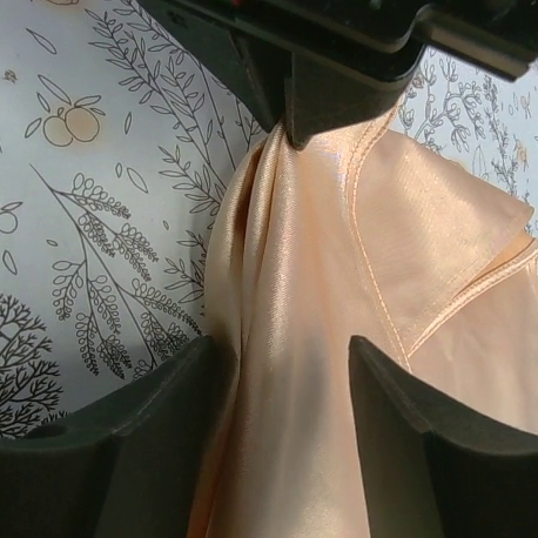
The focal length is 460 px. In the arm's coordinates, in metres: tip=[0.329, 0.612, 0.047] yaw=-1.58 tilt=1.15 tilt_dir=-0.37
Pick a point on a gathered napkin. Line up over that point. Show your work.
Gathered napkin: at (307, 294)
Where the gripper would land: (279, 346)
Offset right in the image ≈ 0.010 m
Offset up in the image ≈ 0.018 m
Image right, in the arm's axes = (cos(yaw), sin(yaw)) = (cos(-1.58), sin(-1.58)) = (-0.009, -1.000)
Image up, in the arm's axes = (-sin(yaw), cos(yaw)) = (1.000, -0.009)
Move = offset right × image right + offset up × image up = 0.010 × (-0.009, -1.000) + 0.018 × (1.000, -0.009) = (0.018, -0.010) m
Target = tip + move = (0.329, 0.612) + (0.018, -0.010) = (0.347, 0.602) m
Distance to move = √(0.018² + (-0.010)²) = 0.021 m
Lined up to begin with (within 0.02 m)? 0.021 ≥ 0.02, so no
